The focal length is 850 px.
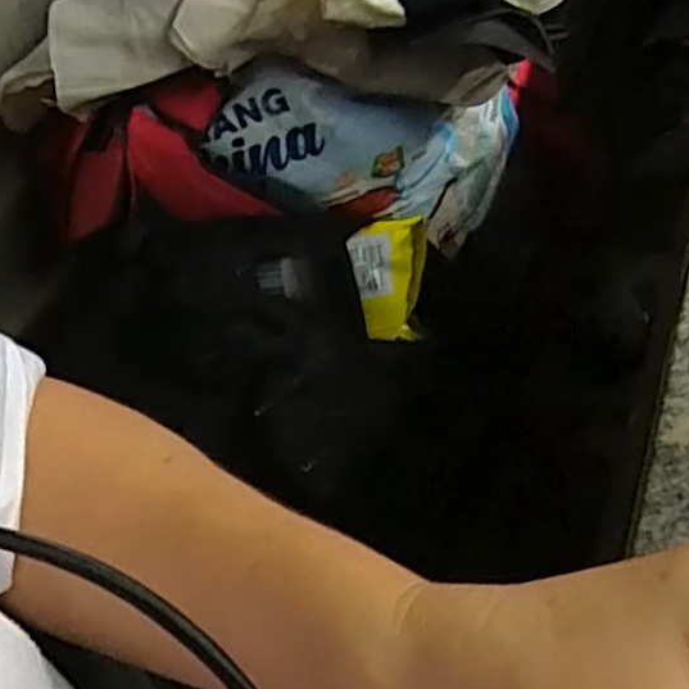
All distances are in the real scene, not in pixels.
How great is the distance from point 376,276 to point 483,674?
0.40 meters

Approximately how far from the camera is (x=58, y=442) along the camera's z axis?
0.29 m

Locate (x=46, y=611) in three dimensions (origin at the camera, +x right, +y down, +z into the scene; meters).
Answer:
(-0.098, 0.088, 0.282)

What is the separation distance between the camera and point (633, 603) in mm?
172

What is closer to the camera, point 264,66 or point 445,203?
point 264,66

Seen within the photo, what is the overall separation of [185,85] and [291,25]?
97mm

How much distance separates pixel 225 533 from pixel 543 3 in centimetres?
52.4

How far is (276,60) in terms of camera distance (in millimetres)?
534

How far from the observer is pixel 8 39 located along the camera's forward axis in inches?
23.72

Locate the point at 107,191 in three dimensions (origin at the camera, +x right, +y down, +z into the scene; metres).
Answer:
(-0.153, -0.098, 0.550)

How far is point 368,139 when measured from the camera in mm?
552

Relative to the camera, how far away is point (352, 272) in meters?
0.55

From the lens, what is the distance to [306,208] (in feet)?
1.87

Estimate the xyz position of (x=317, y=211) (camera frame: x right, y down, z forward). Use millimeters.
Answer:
(-18, -90, 571)

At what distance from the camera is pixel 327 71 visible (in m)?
0.51

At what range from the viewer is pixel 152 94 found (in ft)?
1.74

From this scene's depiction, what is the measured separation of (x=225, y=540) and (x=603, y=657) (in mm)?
113

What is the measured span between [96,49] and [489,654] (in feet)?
1.46

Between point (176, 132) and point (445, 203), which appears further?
point (445, 203)

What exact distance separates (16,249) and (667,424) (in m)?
0.55
